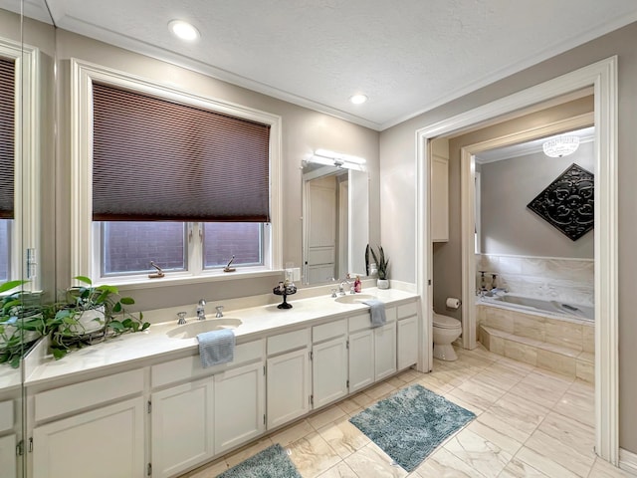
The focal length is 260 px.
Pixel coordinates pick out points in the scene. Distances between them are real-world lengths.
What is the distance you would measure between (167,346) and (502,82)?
2974 millimetres

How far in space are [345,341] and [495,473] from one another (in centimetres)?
114

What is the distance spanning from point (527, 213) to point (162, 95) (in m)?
4.79

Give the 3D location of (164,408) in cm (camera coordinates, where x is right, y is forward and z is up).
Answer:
(-81, 139, -90)

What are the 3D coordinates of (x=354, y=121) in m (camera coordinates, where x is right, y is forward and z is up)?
(0.39, 2.85, 1.26)

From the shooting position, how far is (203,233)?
82.7 inches

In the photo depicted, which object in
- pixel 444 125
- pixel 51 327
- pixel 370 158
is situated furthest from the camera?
pixel 370 158

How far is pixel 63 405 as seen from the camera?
3.82 ft

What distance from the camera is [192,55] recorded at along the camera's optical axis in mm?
1845

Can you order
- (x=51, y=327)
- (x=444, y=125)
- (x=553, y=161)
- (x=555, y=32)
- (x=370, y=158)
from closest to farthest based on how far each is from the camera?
1. (x=51, y=327)
2. (x=555, y=32)
3. (x=444, y=125)
4. (x=370, y=158)
5. (x=553, y=161)

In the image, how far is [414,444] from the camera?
1.75 metres

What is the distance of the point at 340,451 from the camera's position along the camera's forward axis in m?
1.70

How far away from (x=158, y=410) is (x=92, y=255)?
1017mm

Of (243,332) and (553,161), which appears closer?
(243,332)

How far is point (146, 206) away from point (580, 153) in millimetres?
5076

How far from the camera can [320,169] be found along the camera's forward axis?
8.57 ft

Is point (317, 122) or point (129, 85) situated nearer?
point (129, 85)

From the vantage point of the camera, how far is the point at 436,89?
2285mm

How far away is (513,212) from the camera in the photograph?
4.12 metres

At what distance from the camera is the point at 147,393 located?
1.35 meters

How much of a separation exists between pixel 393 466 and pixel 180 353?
4.68 feet

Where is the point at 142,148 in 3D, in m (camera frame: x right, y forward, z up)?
(-1.18, 1.76, 0.60)

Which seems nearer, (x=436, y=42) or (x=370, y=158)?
(x=436, y=42)
